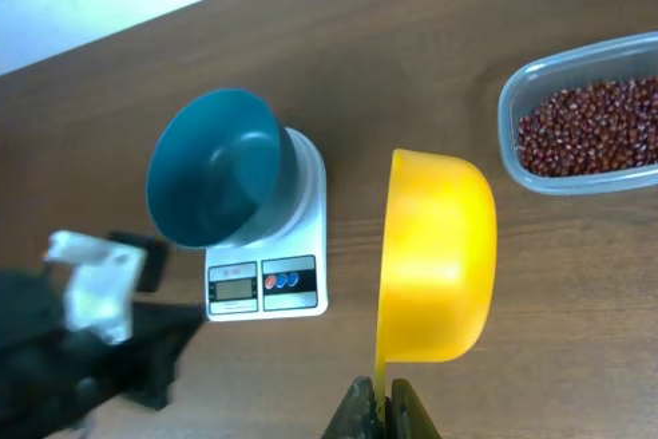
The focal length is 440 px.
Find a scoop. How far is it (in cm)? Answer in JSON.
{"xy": [439, 252], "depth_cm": 9.9}
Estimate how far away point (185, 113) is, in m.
0.459
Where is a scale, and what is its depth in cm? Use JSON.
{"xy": [266, 279], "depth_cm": 47.5}
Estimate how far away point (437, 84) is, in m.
0.478
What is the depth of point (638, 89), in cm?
36.3
